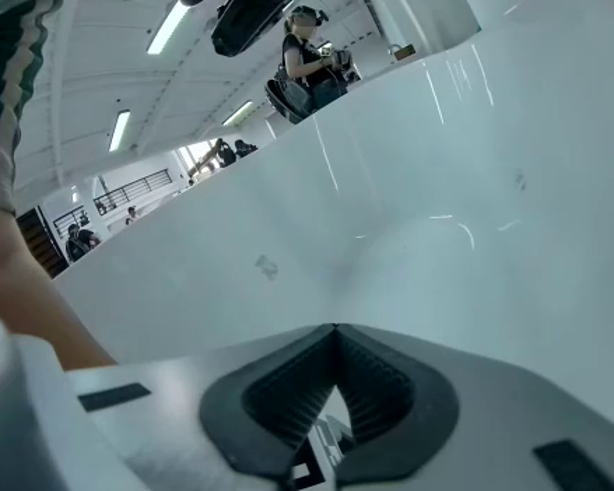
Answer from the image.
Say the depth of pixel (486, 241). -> Approximately 42.8 centimetres.
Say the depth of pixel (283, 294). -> Approximately 53.4 centimetres.
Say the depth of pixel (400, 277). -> Approximately 53.2 centimetres.
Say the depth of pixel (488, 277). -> Approximately 36.4 centimetres.
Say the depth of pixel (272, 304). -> Approximately 50.2 centimetres.
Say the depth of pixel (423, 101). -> Approximately 46.9 centimetres.
